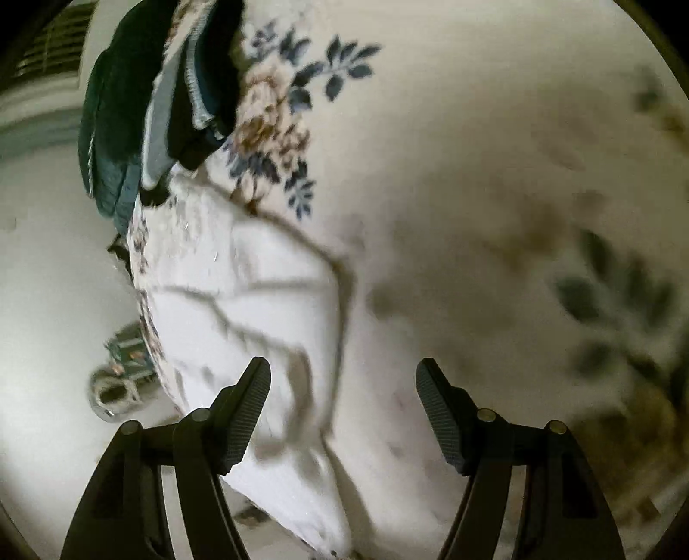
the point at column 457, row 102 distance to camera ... 8.1cm.
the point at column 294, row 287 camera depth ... 15.4cm.
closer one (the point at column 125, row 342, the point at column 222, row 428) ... The point at column 222, row 428.
